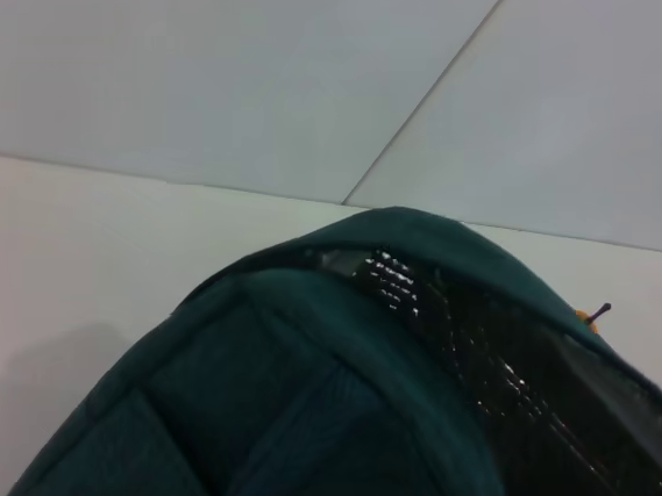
**Looking at this photo, would you say point 396,112 is nearer to the camera than point 531,244? (Y/N)**
Y

**which is nearer, point 540,37 or point 583,242**
Point 540,37 is in front.

**Which sits further from the lens, point 329,141 or point 642,178?**
It would be point 642,178.

**Tell me how far into the scene point 315,175 sits, measured from the camera.**
Its depth is about 52.6 centimetres.

**How far is point 315,175 away from point 396,112?**
7.5 centimetres

